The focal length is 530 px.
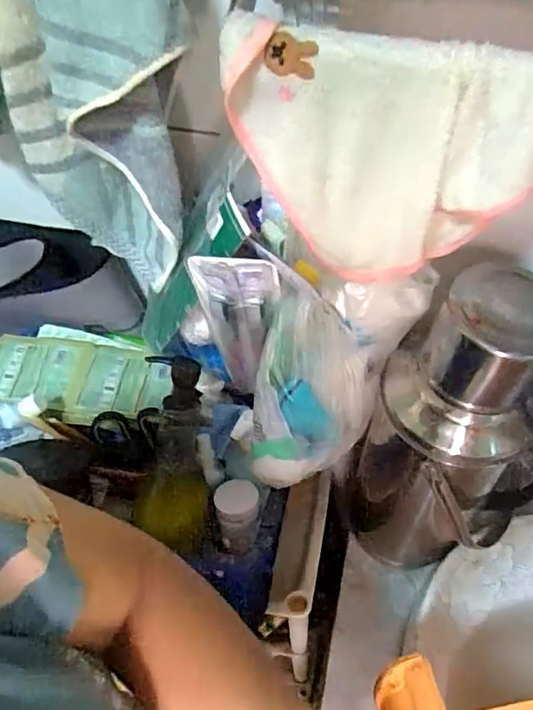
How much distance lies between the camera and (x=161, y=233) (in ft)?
1.53

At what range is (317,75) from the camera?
1.069 feet

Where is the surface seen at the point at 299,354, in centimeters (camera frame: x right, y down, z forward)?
(3.0, 0.5, 45.8)

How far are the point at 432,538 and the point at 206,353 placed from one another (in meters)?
0.36

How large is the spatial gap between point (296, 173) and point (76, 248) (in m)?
0.34

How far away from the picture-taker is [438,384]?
44.8cm

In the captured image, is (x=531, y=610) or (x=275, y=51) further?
(x=531, y=610)

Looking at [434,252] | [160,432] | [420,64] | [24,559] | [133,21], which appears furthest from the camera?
[160,432]

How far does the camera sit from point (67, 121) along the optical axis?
423mm

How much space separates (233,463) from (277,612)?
19.0cm

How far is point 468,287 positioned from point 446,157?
121mm

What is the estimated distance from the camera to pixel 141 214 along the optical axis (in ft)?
1.60

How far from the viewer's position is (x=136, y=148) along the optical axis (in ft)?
1.40

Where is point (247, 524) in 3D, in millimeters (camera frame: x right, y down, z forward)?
(-20, 193, 559)

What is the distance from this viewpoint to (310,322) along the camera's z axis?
0.44 meters

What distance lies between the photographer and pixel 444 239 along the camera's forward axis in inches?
15.65

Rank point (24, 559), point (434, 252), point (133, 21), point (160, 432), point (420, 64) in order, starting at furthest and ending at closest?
point (160, 432) > point (434, 252) > point (133, 21) > point (420, 64) > point (24, 559)

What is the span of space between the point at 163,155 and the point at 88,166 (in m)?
0.07

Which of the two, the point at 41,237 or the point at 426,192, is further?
the point at 41,237

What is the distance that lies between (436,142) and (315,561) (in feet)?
1.57

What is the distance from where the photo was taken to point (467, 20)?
36.5cm

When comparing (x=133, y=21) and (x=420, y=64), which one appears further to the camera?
(x=133, y=21)

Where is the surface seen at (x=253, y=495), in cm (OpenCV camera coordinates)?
(-1.3, 16.1, 56.3)
